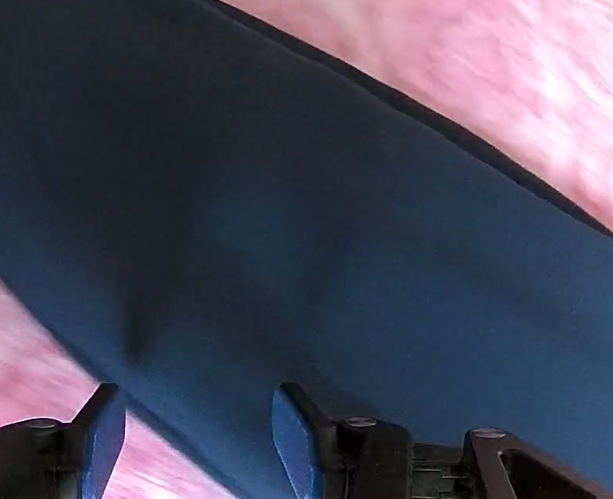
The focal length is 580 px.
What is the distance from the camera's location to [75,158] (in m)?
0.210

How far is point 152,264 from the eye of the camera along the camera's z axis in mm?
205

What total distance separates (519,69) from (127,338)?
0.289m

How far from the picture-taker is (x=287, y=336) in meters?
0.212

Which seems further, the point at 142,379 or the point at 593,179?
the point at 593,179

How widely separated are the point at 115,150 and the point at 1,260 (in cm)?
6.1

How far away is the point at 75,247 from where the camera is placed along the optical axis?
20.3 centimetres

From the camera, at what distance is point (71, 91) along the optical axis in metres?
0.215

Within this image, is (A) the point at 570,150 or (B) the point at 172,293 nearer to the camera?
(B) the point at 172,293

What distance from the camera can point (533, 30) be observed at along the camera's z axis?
1.183 ft

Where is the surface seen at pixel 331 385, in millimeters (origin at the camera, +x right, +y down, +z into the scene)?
(10, 50, 212)

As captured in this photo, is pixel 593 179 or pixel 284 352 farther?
pixel 593 179

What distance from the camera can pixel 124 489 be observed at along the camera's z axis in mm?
186

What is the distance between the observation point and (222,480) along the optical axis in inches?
7.79

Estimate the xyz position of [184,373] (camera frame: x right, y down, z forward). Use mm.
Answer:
(-42, 44, 199)

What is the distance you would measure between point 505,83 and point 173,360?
0.859 feet

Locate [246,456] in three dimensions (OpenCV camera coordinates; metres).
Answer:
(-0.019, 0.073, 0.197)

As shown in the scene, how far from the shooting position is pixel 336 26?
316 mm

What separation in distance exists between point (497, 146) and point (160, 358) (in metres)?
0.223

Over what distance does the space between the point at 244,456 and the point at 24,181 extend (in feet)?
0.435

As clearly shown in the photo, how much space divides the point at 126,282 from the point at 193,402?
5.0 centimetres
